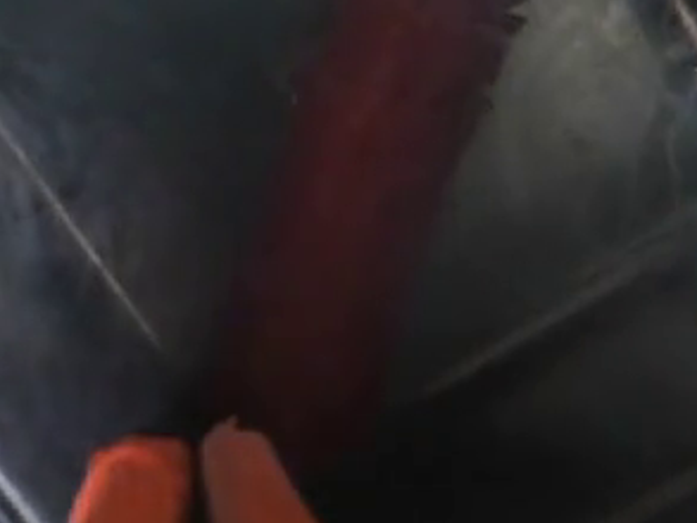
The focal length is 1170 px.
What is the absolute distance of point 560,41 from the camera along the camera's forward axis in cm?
18.3

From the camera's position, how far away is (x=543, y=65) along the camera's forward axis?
183 millimetres

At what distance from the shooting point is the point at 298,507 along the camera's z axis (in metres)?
0.098

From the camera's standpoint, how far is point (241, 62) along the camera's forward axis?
0.587 ft

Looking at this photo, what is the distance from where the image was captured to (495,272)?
0.613 feet

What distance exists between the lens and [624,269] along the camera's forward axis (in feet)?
0.619

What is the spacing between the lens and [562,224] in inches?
7.36

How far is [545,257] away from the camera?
0.187 m
